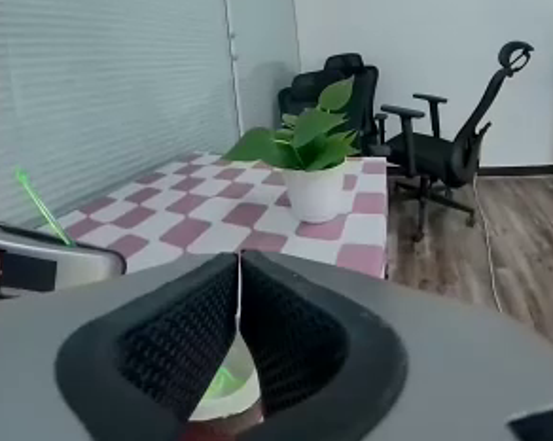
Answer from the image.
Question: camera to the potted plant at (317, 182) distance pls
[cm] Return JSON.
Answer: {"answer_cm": 43}

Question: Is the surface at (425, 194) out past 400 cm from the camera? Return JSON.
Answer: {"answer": false}

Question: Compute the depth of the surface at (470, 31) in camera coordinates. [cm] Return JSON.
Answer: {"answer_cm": 162}

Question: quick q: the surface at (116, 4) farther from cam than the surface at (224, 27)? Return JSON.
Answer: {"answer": false}

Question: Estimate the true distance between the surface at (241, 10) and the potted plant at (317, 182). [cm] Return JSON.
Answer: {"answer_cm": 118}

